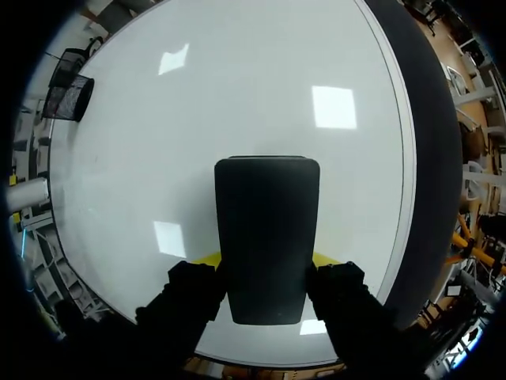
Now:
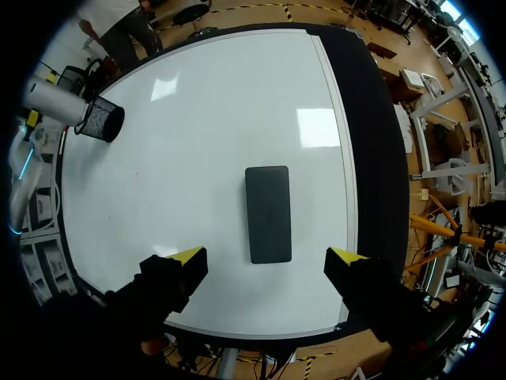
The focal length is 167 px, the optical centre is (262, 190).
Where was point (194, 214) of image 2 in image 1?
[154, 225]
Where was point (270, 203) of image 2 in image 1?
[271, 242]
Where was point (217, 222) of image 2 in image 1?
[185, 241]
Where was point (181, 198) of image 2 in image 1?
[136, 198]
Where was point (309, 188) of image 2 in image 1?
[347, 198]
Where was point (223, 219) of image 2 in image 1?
[192, 239]
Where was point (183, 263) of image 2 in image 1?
on the gripper
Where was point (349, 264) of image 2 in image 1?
on the gripper
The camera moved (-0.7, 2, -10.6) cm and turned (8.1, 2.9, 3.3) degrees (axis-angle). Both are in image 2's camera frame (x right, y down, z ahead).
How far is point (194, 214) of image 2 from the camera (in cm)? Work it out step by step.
In image 1: (154, 225)
Lens distortion: too large to triangulate
Estimated depth ≈ 22.1 cm
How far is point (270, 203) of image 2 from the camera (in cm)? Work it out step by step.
In image 1: (271, 242)
Lens distortion: small
Without the rotation = (271, 242) rotated by (-8.1, -2.9, -3.3) degrees = (267, 269)
Shift in y = 269 − 203 = 66 px
Pixels from centre = 269 − 190 = 79 px
Depth = (focal length × move down − pixels from centre × move ahead) / shift = (167 × 2 − 79 × (-10.6)) / 66 = (334 − (-837.4)) / 66 = 1171.4 / 66 = 17.7 cm
